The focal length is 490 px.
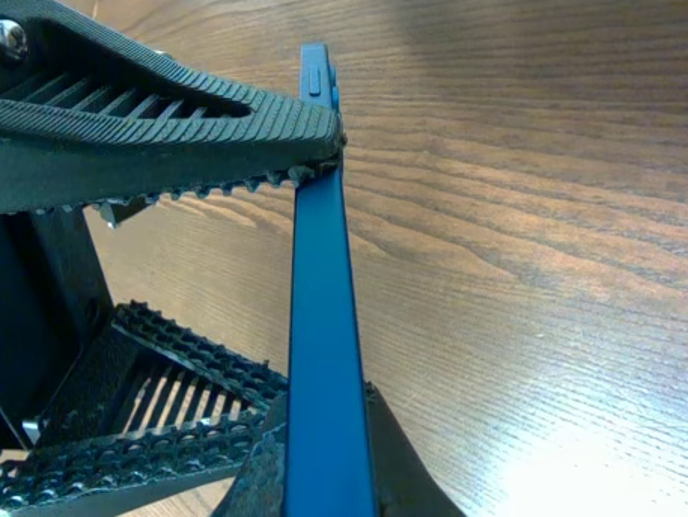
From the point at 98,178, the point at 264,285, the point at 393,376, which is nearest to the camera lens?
the point at 98,178

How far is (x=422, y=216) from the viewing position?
0.309 metres

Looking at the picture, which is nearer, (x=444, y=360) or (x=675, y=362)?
(x=675, y=362)

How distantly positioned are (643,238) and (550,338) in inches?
2.51

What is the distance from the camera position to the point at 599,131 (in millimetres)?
249

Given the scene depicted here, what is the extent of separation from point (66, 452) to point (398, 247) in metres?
0.235

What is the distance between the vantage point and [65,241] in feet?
0.405

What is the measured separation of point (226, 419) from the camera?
126 millimetres

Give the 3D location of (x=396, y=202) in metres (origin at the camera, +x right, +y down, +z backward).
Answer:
(0.034, -0.036, -0.322)

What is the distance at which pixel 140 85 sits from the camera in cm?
8.6

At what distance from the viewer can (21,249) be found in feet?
0.370

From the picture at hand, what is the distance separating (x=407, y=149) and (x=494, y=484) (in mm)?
203

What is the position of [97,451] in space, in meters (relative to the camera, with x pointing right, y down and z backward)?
(-0.060, 0.047, -0.115)

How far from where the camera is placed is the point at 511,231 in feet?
0.897

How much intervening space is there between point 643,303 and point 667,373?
0.103 feet

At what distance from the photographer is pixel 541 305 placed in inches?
10.26

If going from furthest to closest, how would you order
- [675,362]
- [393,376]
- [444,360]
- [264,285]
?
[264,285]
[393,376]
[444,360]
[675,362]

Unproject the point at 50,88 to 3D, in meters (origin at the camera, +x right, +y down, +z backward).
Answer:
(-0.053, -0.031, -0.085)

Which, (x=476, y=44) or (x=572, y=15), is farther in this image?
(x=476, y=44)

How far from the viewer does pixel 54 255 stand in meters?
0.118

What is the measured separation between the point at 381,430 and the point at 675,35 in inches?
9.79

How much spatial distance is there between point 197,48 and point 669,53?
0.416 metres
